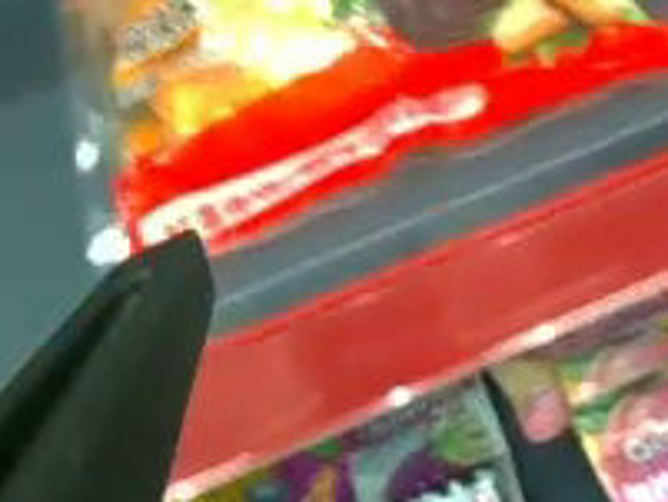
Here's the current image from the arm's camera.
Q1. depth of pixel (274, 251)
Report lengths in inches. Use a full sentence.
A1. In camera coordinates, pixel (274, 251) has a depth of 12.7 in.

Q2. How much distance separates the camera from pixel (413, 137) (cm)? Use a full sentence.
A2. In this image, the depth of pixel (413, 137) is roughly 32.3 cm.

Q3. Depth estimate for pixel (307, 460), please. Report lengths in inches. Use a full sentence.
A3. From the lens, pixel (307, 460) is about 30.2 in away.

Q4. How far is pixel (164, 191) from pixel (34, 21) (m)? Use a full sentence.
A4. The distance separating pixel (164, 191) and pixel (34, 21) is roughly 0.141 m.

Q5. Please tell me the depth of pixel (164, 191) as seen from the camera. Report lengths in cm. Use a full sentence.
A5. The range from the camera to pixel (164, 191) is 33.3 cm.

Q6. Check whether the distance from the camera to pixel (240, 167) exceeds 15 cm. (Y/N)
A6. Y

